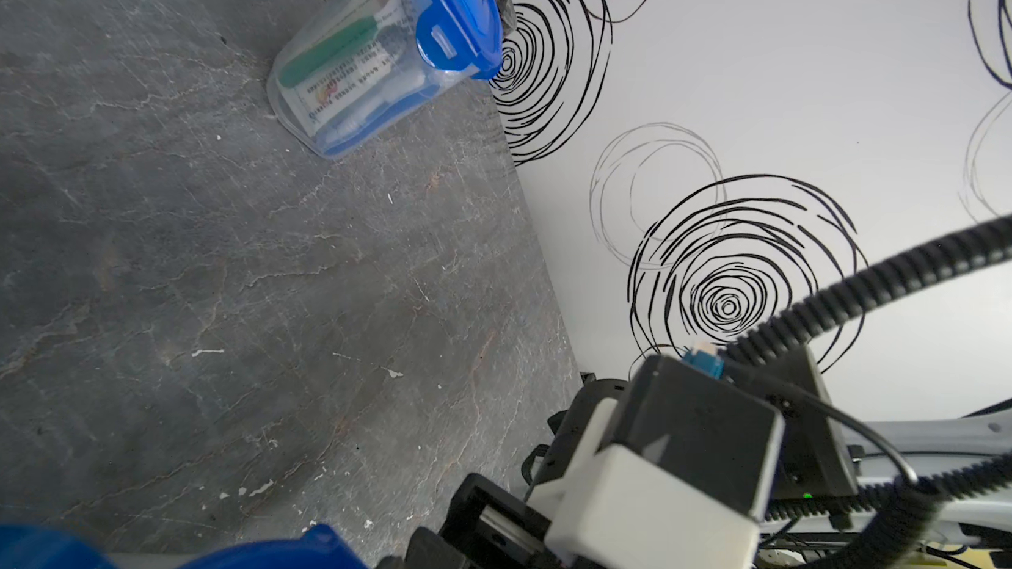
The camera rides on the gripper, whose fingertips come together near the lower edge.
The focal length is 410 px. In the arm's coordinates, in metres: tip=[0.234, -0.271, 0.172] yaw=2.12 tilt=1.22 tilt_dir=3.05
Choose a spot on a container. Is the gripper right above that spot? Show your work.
Container: at (407, 36)
Where the gripper would land: (486, 567)
Offset right in the image ~ 0.017 m (measured parallel to the ground, though from here the point appears left of the landing spot)
Offset up in the image ~ 0.245 m
Image right, in the arm's axes = (cos(yaw), sin(yaw)) = (cos(2.12), sin(2.12)) = (-0.522, 0.853)
Image up, in the arm's axes = (-sin(yaw), cos(yaw)) = (-0.853, -0.522)
Move = offset right * image right + offset up * image up = 0.017 * (-0.522, 0.853) + 0.245 * (-0.853, -0.522) = (-0.218, -0.113) m
New position = tip + move = (0.234, -0.271) + (-0.218, -0.113) = (0.016, -0.384) m
Length of the move = sqrt((-0.218)**2 + (-0.113)**2) = 0.246 m
Lined up (within 0.02 m)? 0.246 >= 0.02, so no
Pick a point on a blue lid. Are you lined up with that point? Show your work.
Blue lid: at (460, 27)
Where the gripper would land: (486, 567)
Offset right in the image ~ 0.025 m (measured parallel to the ground, though from here the point appears left of the landing spot)
Offset up in the image ~ 0.237 m
Image right, in the arm's axes = (cos(yaw), sin(yaw)) = (cos(2.12), sin(2.12)) = (-0.522, 0.853)
Image up, in the arm's axes = (-sin(yaw), cos(yaw)) = (-0.853, -0.522)
Move = offset right * image right + offset up * image up = 0.025 * (-0.522, 0.853) + 0.237 * (-0.853, -0.522) = (-0.215, -0.102) m
New position = tip + move = (0.234, -0.271) + (-0.215, -0.102) = (0.019, -0.373) m
Length of the move = sqrt((-0.215)**2 + (-0.102)**2) = 0.238 m
Lined up (within 0.02 m)? 0.238 >= 0.02, so no
